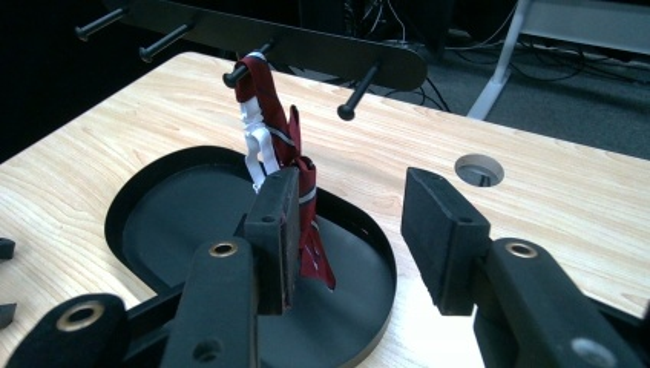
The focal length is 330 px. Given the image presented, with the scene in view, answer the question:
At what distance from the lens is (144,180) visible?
0.369 meters

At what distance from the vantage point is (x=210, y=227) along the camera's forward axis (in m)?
0.337

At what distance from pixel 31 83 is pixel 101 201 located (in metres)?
0.371

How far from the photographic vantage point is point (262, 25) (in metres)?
0.190

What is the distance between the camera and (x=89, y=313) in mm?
57

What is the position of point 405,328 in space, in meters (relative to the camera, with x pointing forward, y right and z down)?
(0.256, 0.062, 0.112)

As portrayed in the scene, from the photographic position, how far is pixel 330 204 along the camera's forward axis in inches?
12.56

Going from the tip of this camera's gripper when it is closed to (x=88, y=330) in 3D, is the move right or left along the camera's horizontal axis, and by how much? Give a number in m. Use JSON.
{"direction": "left", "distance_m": 0.046}

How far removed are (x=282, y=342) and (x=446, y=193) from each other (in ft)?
0.716

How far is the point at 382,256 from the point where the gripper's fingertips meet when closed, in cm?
19.4

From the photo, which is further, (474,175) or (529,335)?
(474,175)

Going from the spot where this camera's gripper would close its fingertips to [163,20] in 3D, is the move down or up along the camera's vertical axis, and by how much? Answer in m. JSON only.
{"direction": "up", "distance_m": 0.121}

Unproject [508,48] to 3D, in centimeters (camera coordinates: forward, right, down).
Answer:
(138.9, 77.1, -56.9)

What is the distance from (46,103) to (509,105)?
158.1 cm

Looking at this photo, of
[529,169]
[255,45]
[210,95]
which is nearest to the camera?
[255,45]

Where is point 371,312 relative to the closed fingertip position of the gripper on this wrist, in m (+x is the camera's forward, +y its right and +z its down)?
(0.152, 0.029, 0.095)

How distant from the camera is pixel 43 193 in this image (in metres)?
0.398

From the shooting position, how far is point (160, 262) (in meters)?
0.314

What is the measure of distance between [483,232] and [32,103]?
2.503 feet

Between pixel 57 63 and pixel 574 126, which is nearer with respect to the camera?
pixel 57 63

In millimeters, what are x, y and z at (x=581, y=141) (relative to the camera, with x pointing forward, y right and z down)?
(1272, 990, -161)

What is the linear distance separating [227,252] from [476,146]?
371mm

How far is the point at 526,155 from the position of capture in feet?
1.196

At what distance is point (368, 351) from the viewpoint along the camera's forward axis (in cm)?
23.7

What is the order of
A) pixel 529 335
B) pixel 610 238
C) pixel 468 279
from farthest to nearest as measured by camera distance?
pixel 610 238 → pixel 468 279 → pixel 529 335

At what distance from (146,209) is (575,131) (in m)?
1.542

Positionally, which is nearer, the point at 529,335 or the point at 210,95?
the point at 529,335
